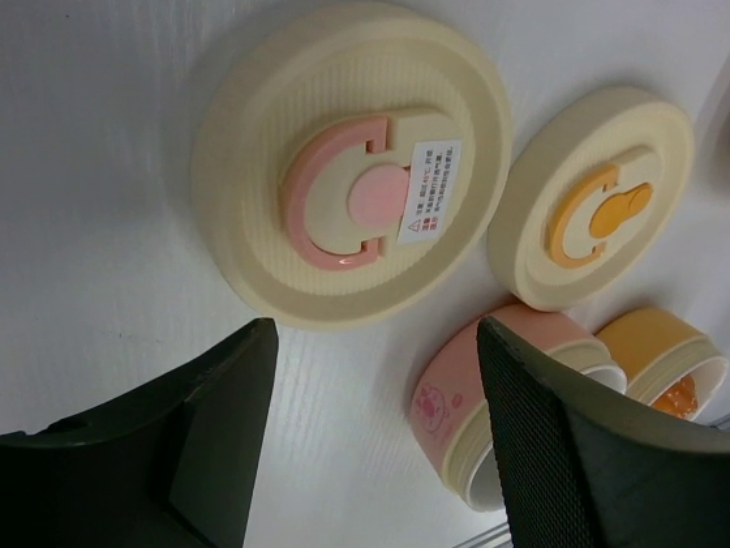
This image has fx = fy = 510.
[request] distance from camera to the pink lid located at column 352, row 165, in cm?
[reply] 16.1 centimetres
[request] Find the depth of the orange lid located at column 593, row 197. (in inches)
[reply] 9.2 inches
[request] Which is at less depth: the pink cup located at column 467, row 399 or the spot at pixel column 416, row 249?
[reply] the spot at pixel column 416, row 249
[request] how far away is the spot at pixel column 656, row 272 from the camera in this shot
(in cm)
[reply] 34.7 centimetres
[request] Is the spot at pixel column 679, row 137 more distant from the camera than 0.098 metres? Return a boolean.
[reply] true
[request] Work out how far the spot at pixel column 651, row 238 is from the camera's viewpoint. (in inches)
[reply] 11.0 inches
